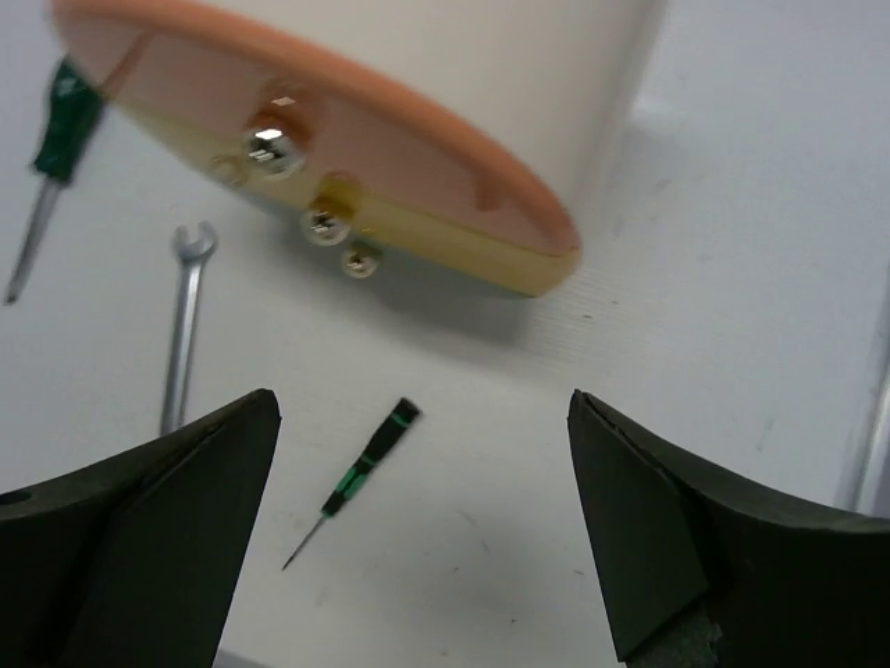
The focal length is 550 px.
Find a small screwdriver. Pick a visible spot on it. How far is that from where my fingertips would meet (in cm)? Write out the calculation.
Where the fingertips would meet: pixel (422, 403), depth ~ 14.9 cm
Small screwdriver: pixel (365, 466), depth ~ 37.6 cm
Forward = object depth - fingertip depth = 37.6 - 14.9 = 22.7 cm
Right of the fingertips ~ -4.9 cm
Down from the fingertips ~ 6.9 cm
Distance = sqrt(forward**2 + right**2 + down**2) = sqrt(22.7**2 + (-4.9)**2 + 6.9**2) = 24.2 cm
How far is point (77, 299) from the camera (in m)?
0.408
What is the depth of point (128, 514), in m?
0.079
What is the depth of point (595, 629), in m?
0.363
